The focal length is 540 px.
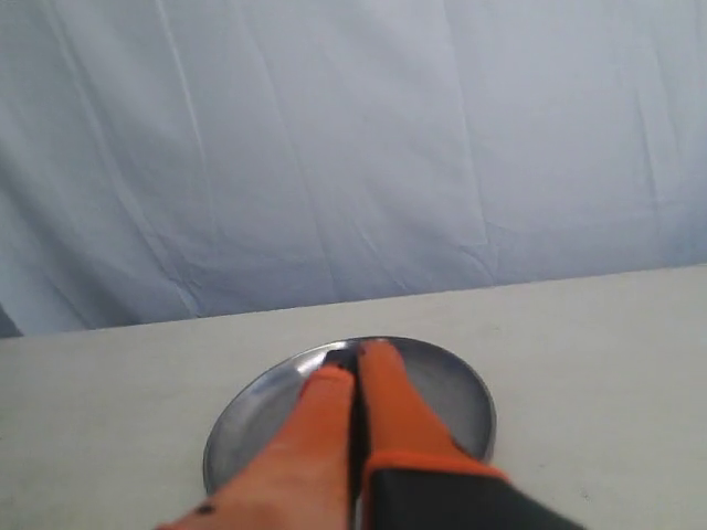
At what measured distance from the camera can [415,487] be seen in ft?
0.22

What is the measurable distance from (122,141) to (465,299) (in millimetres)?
543

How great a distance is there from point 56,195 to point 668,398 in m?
0.86

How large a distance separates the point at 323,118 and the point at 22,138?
0.47 metres

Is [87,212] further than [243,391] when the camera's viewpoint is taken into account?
Yes

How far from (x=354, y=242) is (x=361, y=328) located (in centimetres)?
19.2

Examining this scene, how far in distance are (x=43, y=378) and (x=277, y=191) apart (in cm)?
37.9

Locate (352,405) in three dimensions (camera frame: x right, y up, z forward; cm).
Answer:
(0.0, -2.8, 9.3)

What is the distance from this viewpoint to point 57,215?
2.873 feet

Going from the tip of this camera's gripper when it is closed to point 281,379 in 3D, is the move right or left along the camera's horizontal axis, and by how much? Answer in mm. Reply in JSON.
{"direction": "left", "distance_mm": 76}

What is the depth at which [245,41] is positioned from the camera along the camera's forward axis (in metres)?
0.71

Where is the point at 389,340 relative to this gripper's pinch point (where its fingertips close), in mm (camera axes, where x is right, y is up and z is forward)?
(38, -74, 465)

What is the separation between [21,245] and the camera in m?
0.88

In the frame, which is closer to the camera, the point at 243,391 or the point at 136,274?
the point at 243,391

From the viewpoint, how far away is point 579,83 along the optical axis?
2.147 feet

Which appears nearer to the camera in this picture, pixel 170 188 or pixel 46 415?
pixel 46 415

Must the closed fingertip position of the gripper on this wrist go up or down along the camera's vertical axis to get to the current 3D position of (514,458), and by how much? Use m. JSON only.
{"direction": "down", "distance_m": 0.137}

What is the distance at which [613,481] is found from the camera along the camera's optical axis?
1.292 ft

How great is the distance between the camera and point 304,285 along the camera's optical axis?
85.6cm

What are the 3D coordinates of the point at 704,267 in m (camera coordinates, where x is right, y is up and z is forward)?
(0.409, -0.032, 0.640)

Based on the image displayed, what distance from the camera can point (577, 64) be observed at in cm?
64.7

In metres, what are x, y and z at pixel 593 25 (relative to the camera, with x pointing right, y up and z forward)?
(0.276, 0.245, 0.629)

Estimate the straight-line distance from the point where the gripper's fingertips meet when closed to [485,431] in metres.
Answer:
0.36

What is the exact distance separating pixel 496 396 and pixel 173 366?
37.5 cm

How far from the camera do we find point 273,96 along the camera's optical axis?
73.2cm
